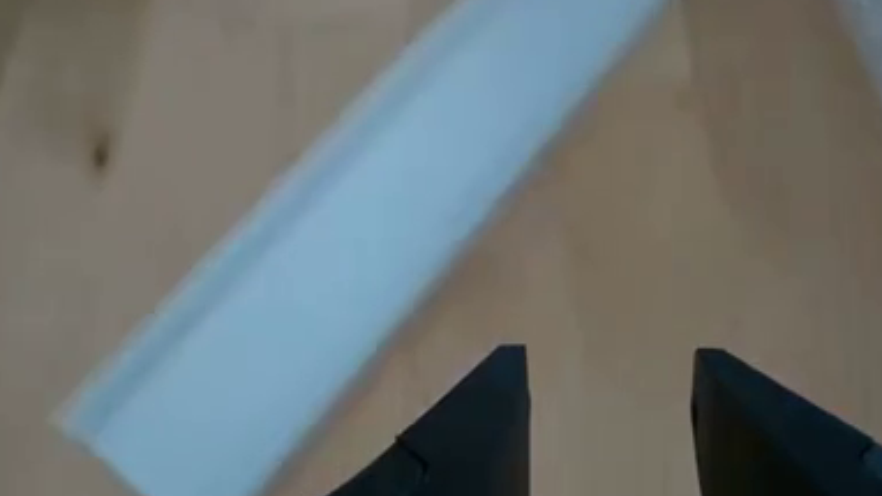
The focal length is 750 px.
To center the white cover strip at [213, 395] on the tool axis, the gripper moves 88 mm left and 42 mm down.
Counting only the direction the gripper points, the white cover strip at [213, 395] is ahead of the jaw tips by 64 mm.
